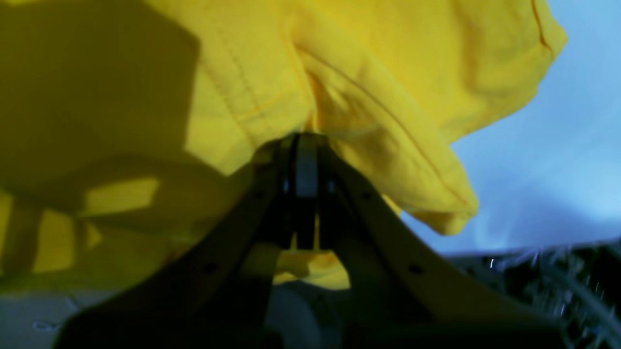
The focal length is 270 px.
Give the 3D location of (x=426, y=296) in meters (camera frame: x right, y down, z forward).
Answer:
(0.022, 0.023, 0.051)

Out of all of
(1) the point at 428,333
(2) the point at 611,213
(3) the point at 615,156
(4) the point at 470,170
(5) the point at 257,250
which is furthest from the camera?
(2) the point at 611,213

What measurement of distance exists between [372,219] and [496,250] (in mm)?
279

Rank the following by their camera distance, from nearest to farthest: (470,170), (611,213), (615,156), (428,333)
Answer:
(428,333) < (470,170) < (615,156) < (611,213)

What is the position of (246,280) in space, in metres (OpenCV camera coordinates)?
(-0.016, 0.025, 0.064)

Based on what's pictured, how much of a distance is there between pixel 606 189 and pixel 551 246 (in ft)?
0.310

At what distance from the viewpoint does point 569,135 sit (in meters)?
0.199

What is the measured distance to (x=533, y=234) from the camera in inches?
11.51

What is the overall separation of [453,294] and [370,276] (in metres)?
0.021

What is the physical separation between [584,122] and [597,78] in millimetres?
39

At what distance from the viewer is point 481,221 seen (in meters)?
0.224

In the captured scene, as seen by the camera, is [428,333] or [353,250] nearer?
[428,333]

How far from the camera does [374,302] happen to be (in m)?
0.069

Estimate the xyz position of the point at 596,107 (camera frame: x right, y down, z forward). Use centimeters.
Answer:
(21.0, -5.0, 19.3)

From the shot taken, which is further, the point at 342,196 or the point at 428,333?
the point at 342,196

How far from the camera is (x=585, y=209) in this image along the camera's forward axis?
0.315m

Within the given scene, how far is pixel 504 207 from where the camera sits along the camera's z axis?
0.227 m

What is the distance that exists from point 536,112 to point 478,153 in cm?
4.4

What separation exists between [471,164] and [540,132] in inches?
2.37

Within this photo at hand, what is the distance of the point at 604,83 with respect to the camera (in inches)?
7.01

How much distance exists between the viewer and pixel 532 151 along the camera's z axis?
0.193 m

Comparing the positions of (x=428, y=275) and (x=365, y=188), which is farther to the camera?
(x=365, y=188)

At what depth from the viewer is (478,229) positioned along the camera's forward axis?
0.231m
